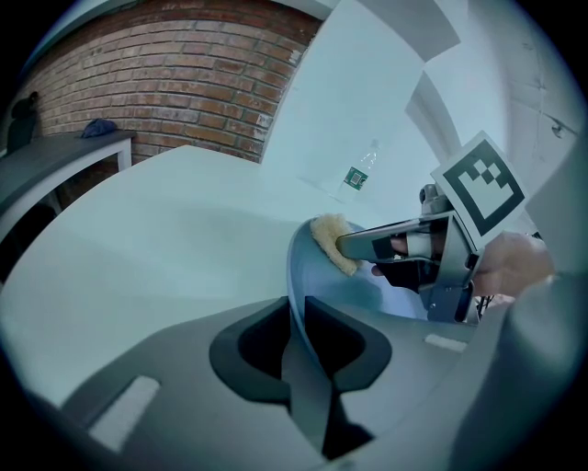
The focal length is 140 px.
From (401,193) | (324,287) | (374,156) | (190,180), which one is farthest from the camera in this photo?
(401,193)

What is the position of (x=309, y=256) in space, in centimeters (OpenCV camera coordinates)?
(1.6, 2.8, 15.9)

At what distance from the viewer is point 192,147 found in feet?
1.080

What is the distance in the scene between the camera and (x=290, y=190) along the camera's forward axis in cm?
34.8

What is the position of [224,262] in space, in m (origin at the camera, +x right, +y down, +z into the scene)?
(-0.070, 0.030, 0.127)

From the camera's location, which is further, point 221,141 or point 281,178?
point 221,141

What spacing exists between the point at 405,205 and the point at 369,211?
0.936 feet

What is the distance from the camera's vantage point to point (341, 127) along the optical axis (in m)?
0.384

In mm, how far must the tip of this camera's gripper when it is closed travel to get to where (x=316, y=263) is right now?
56

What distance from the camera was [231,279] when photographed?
0.382 ft

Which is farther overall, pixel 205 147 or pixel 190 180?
pixel 205 147

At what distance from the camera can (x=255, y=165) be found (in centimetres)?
40.4

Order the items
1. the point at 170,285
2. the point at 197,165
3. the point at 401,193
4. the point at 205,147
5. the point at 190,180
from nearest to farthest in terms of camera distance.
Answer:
the point at 170,285, the point at 190,180, the point at 197,165, the point at 205,147, the point at 401,193

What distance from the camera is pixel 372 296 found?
15.9cm

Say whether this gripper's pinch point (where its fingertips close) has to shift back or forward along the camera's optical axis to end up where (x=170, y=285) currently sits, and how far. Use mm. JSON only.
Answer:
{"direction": "back", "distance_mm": 25}

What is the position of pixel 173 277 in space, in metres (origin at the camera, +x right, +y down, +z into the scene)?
(-0.102, 0.038, 0.091)

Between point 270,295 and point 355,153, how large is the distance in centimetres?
52.7

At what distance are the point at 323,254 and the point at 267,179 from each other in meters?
0.263

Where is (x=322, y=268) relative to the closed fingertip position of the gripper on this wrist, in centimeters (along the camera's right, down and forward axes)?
(2.5, -1.0, 5.2)

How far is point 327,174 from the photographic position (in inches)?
18.93

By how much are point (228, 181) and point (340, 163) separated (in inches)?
15.38

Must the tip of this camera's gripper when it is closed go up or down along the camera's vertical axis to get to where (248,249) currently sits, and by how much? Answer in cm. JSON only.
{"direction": "up", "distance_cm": 3.3}

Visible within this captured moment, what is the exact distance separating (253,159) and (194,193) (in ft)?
1.572

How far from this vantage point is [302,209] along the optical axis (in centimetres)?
29.5

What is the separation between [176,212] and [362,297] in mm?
256

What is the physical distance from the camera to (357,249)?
0.151 metres

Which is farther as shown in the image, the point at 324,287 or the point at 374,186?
the point at 374,186
